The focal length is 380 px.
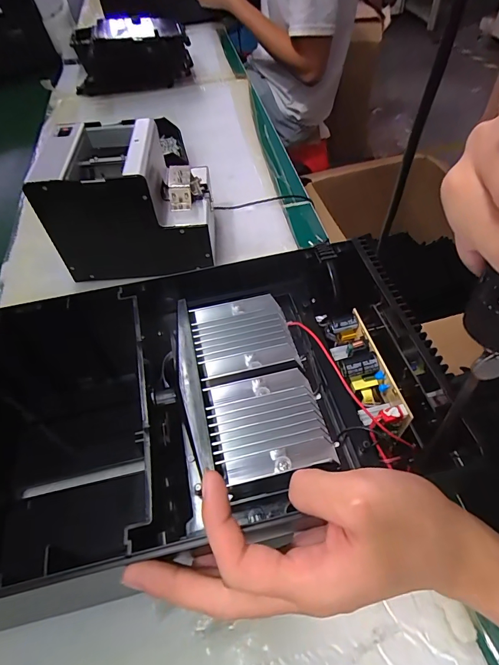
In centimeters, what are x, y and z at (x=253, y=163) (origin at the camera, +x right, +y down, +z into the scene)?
(0.7, -28.9, 65.2)

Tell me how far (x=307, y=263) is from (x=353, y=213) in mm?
1080

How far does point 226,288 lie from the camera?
32.8 cm

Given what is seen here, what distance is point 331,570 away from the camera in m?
0.16

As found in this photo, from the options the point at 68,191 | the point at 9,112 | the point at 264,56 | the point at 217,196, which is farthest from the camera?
the point at 264,56

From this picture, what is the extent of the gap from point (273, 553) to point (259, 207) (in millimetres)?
488

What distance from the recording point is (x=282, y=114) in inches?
44.58

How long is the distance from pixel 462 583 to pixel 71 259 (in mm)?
469

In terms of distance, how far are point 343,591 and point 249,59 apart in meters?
1.38

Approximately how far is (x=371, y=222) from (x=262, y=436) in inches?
48.62

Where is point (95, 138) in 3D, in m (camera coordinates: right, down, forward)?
(-0.185, -0.234, 0.462)

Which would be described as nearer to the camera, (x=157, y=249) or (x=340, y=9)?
(x=157, y=249)

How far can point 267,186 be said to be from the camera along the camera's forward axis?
61.4cm

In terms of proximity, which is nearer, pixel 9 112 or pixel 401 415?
pixel 401 415

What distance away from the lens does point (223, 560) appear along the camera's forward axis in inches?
6.58

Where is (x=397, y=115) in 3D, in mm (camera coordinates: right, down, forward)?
(839, -1226, 2166)

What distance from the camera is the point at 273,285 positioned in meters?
0.34

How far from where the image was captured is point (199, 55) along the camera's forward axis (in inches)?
36.72

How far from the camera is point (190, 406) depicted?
24.3cm

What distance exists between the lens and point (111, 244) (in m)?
0.45

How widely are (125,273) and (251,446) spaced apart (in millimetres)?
318

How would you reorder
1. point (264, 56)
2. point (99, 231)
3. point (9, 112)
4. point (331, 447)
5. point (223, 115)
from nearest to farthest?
point (331, 447)
point (99, 231)
point (223, 115)
point (9, 112)
point (264, 56)

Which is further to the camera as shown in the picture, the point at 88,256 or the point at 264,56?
the point at 264,56
